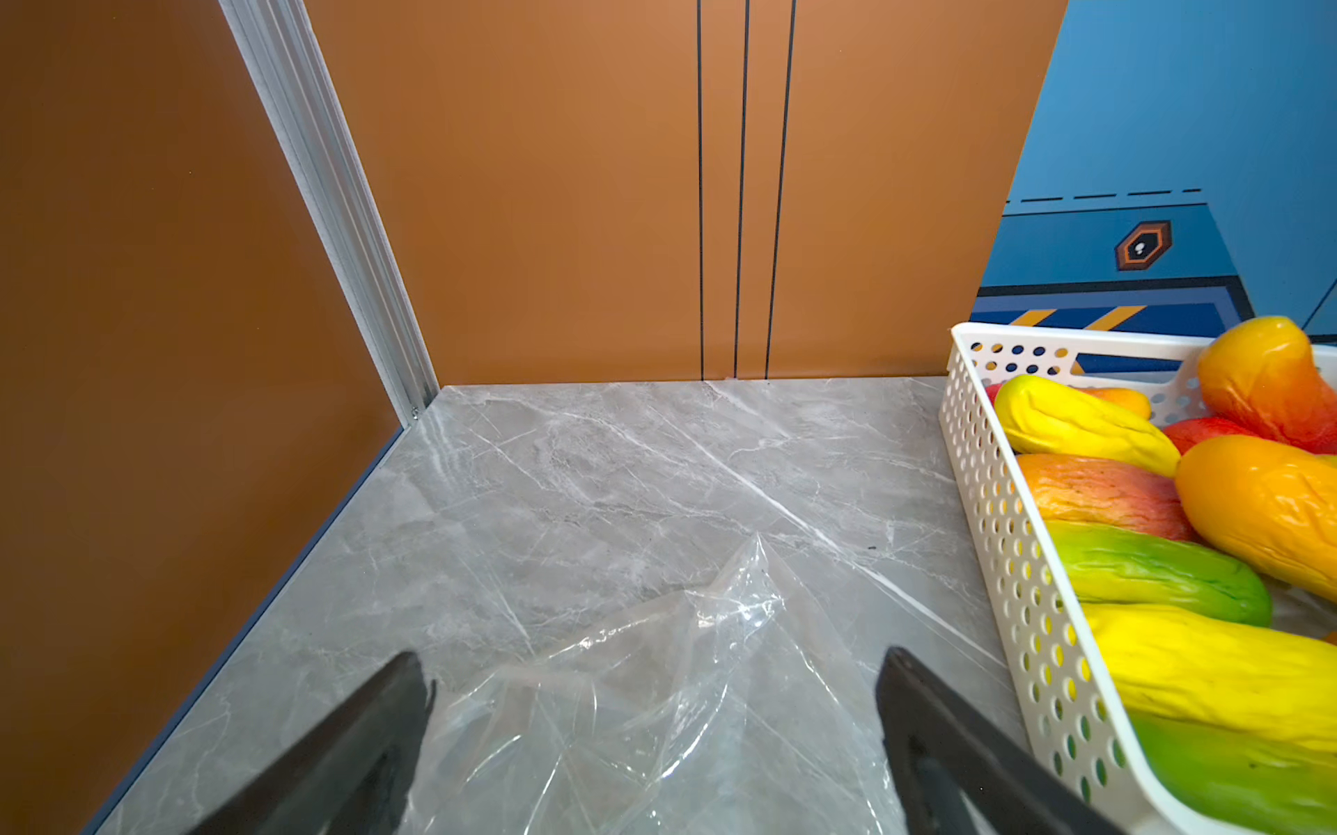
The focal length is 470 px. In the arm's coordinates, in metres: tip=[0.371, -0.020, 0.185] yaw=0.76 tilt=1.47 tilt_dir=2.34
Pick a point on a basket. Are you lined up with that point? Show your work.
Basket: at (1083, 743)
Where the gripper would land if lowered vertically: below the picture
Offset right in the picture ≈ 0.166 m
Offset up in the picture ≈ 0.037 m
Picture right, in the arm's axes = (cos(yaw), sin(yaw)) = (cos(0.76), sin(0.76)) = (0.725, 0.689)
Picture up, in the arm's axes = (-sin(yaw), cos(yaw)) = (-0.689, 0.725)
Move = offset right · picture right + offset up · picture up = 0.166 · (0.725, 0.689) + 0.037 · (-0.689, 0.725) = (0.095, 0.141) m
New position = tip + move = (0.371, -0.020) + (0.095, 0.141) = (0.466, 0.121) m
Distance to move = √(0.095² + 0.141²) = 0.170 m
Lined up (within 0.02 m)? 0.170 ≥ 0.02, so no
